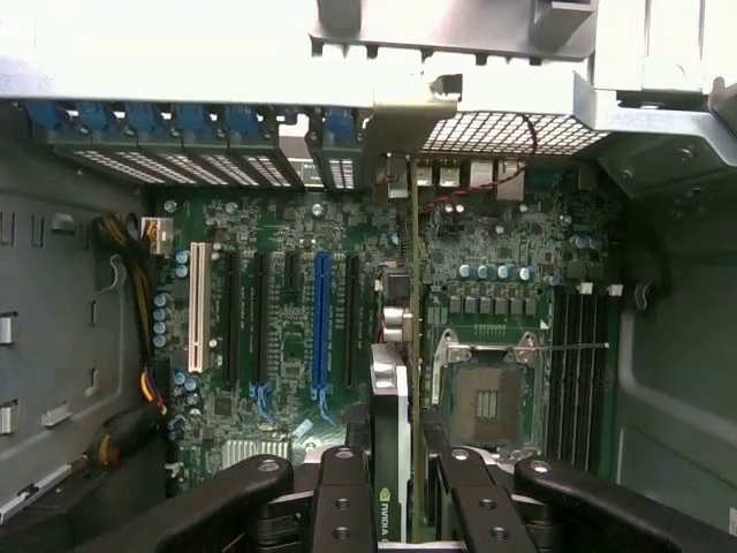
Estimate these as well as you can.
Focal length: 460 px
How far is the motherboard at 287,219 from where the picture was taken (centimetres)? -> 30.8
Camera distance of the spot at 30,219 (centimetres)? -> 20.2
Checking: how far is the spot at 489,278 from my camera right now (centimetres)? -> 31.1
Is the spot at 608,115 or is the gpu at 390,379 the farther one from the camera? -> spot at 608,115
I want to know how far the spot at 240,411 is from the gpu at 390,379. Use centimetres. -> 20.6
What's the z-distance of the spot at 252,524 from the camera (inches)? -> 3.7
